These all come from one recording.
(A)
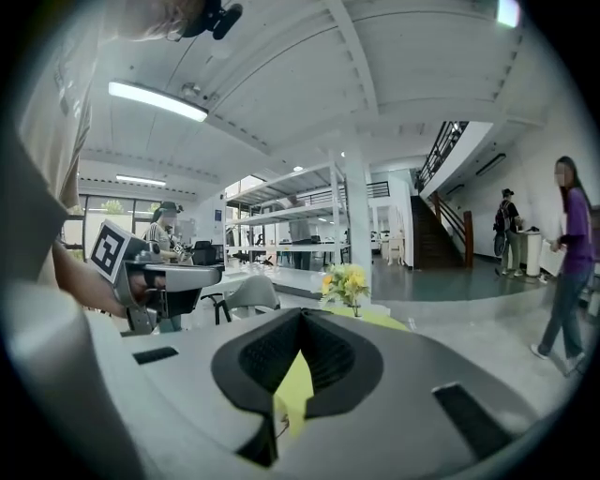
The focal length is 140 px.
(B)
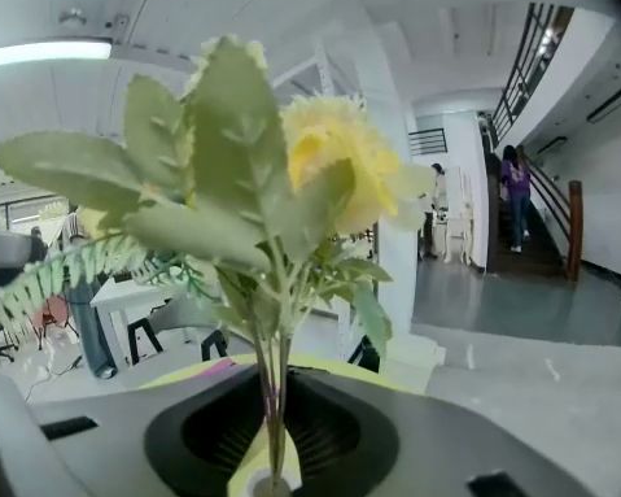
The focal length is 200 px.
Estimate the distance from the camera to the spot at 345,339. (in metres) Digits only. 0.97
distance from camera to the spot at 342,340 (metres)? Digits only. 0.97
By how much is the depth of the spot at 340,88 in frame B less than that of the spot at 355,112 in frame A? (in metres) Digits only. 0.49
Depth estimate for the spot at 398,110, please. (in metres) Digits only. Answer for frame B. 1.07
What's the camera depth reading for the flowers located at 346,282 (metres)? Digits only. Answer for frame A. 0.46
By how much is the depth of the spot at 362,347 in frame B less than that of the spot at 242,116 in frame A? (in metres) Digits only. 0.39
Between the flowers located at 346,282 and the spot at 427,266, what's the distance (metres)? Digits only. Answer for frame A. 3.71
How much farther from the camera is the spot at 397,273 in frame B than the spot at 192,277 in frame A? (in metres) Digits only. 1.06
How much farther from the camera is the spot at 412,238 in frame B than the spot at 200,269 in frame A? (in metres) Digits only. 0.98
